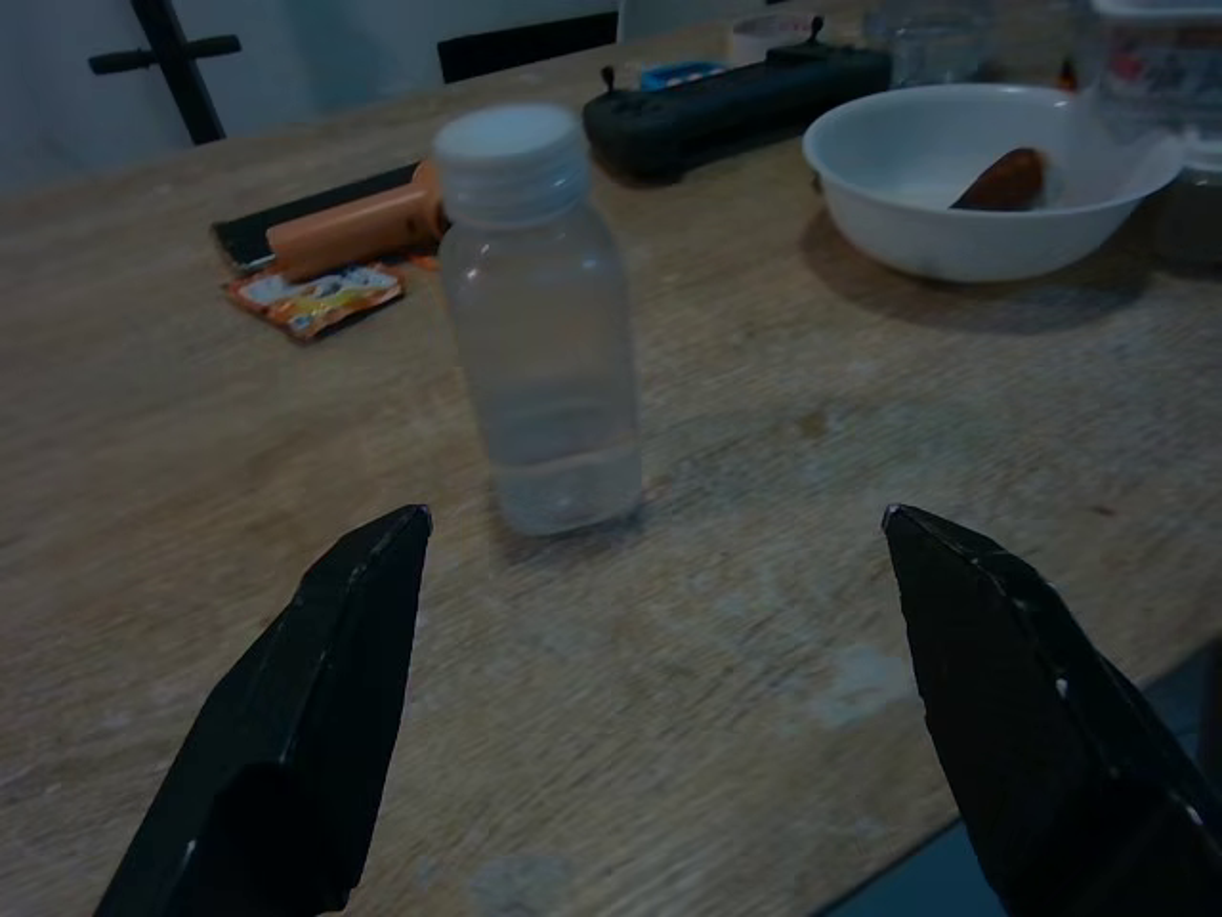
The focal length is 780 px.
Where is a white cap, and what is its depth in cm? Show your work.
Position in the image: (512, 157)
Edge pixels: (439, 178), (584, 152)
Size in the image = sqrt((584 - 439)^2 + (178 - 152)^2) = 147 px
True size: about 3.6 cm
Depth = focal length * true size / size in the image = 780 * 3.6 / 147 = 19.1 cm
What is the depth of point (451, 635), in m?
0.236
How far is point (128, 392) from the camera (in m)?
0.359
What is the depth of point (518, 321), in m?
0.205
